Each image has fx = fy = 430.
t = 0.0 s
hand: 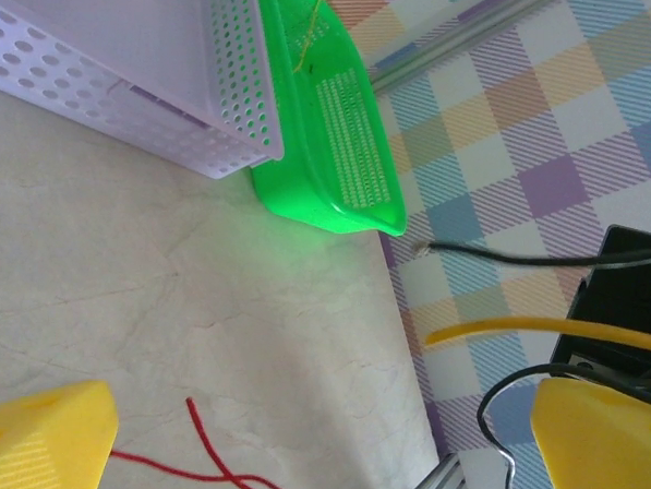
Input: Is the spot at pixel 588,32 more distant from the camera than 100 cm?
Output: No
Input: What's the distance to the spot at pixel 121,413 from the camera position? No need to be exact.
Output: 28 cm
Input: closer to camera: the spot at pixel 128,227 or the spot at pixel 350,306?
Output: The spot at pixel 128,227
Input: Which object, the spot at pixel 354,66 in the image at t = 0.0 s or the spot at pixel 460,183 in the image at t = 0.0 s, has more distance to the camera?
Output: The spot at pixel 460,183 in the image at t = 0.0 s
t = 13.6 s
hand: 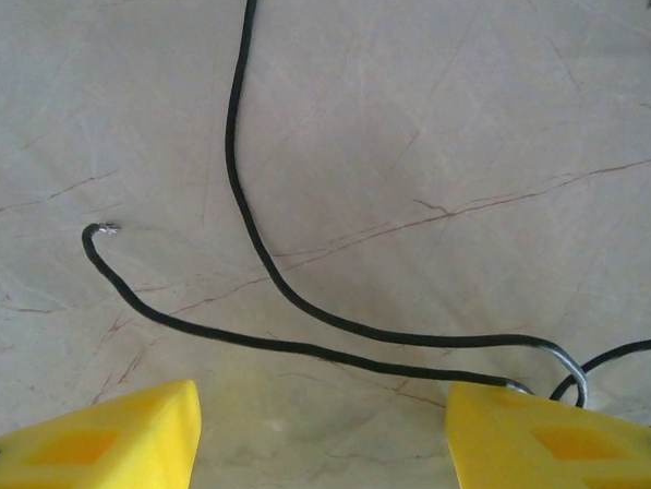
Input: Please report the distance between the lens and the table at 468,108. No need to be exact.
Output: 8 cm
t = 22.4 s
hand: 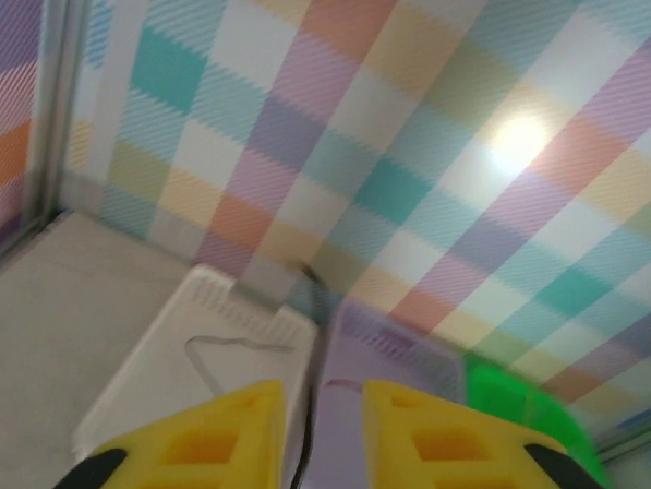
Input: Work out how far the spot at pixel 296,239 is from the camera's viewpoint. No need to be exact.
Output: 70 cm
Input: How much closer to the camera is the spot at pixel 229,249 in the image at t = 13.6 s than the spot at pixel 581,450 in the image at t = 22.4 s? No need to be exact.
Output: 68 cm
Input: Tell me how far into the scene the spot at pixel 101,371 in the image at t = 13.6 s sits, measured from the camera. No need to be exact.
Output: 10 cm
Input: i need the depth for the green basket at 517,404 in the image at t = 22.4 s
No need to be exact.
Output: 81 cm
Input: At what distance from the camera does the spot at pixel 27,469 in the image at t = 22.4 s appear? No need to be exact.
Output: 44 cm
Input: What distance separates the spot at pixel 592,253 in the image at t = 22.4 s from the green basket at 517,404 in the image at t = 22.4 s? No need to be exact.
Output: 33 cm
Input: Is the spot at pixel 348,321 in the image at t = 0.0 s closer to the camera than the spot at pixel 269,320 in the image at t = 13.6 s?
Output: No
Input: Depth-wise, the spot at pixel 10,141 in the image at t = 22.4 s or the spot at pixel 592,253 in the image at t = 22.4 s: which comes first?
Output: The spot at pixel 10,141 in the image at t = 22.4 s
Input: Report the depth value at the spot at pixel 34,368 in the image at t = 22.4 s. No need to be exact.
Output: 51 cm
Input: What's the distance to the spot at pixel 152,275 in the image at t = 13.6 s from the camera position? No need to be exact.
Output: 9 cm
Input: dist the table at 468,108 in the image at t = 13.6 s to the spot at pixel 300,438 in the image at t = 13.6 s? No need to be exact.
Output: 8 cm
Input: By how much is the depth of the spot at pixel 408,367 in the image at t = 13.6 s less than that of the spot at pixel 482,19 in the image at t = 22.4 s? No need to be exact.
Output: 39 cm
